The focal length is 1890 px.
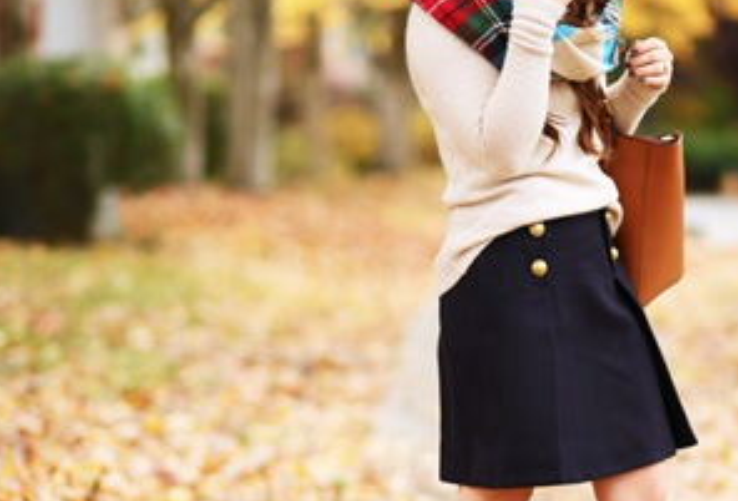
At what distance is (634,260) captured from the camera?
4.35 metres

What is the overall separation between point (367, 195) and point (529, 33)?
28968 mm

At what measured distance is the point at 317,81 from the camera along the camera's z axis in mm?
37866

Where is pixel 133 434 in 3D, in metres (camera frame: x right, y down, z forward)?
(-1.13, 0.89, 9.13)

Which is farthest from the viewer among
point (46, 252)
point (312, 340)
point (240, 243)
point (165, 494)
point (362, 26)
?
point (362, 26)

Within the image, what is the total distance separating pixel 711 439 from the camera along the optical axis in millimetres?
10135

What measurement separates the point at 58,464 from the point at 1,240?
32.2 feet

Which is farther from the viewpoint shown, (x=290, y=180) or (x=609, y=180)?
(x=290, y=180)

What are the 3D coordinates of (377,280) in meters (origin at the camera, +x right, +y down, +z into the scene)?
(0.09, 0.30, 19.14)

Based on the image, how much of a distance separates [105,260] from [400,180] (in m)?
22.5

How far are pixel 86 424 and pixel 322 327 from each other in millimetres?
5715

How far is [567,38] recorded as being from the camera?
13.3ft

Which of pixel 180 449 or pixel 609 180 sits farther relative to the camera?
pixel 180 449

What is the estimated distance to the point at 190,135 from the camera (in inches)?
1032

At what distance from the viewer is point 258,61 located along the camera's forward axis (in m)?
28.1

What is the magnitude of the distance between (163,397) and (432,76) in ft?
21.3

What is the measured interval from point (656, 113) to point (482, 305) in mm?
40101

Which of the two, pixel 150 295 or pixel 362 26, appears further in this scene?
pixel 362 26

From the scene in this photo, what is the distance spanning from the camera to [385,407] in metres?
10.9

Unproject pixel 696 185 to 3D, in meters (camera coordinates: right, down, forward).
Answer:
(7.94, -1.58, 45.42)

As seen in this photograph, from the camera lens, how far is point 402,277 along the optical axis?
19.7 metres

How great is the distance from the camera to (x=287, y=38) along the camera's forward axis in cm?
4255

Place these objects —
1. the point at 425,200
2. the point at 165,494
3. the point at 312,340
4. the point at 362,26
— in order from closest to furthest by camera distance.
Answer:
the point at 165,494
the point at 312,340
the point at 425,200
the point at 362,26
